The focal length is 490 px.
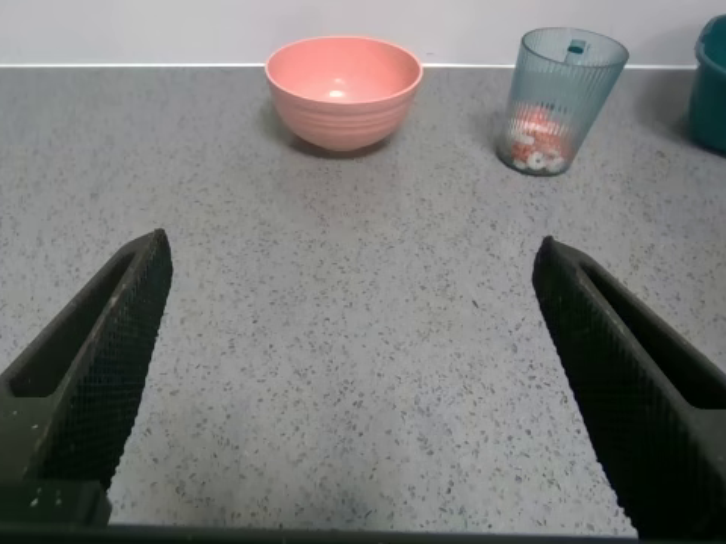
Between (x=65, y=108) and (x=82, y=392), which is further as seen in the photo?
(x=65, y=108)

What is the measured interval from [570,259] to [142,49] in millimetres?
639

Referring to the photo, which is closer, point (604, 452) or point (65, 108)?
point (604, 452)

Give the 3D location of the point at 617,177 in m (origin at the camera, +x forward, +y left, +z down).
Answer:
(0.485, -0.237, -0.089)

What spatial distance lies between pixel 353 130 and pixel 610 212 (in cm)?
23.4

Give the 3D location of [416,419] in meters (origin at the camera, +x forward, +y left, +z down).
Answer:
(0.292, -0.031, 0.087)

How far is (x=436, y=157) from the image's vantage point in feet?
1.609

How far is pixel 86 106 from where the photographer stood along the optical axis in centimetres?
52.1

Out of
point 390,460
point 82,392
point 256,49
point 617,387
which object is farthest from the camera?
point 256,49

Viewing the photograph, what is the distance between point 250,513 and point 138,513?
0.189 ft

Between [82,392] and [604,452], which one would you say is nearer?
[82,392]

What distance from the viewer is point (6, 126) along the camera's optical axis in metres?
0.482

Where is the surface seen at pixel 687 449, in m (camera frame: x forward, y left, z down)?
(0.077, -0.047, 0.026)

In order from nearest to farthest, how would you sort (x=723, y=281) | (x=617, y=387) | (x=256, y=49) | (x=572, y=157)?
(x=617, y=387) → (x=723, y=281) → (x=572, y=157) → (x=256, y=49)

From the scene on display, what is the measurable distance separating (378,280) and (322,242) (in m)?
0.058

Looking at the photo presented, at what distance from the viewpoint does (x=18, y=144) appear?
1.512 ft

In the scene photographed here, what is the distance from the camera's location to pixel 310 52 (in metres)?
0.498

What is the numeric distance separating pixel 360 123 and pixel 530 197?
0.543 ft

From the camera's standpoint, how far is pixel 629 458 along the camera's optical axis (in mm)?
89

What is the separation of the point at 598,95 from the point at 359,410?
0.324 metres

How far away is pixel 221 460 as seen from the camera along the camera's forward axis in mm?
262

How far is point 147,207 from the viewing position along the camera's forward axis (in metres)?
0.407

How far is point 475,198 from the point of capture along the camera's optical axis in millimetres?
448
